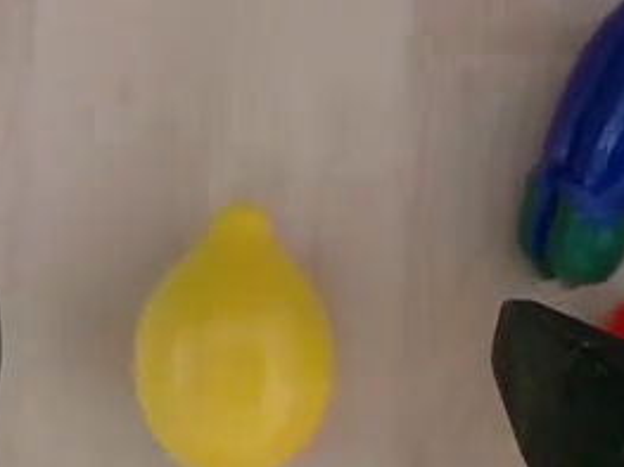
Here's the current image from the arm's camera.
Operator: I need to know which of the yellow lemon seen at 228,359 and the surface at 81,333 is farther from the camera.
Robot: surface at 81,333
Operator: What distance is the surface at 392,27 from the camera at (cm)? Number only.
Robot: 19.9
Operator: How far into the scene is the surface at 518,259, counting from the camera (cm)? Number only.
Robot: 20.2
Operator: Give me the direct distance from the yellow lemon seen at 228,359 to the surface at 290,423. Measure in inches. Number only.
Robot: 0.7
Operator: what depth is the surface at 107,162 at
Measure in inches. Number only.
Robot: 7.4
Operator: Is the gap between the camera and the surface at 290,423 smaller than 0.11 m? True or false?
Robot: false
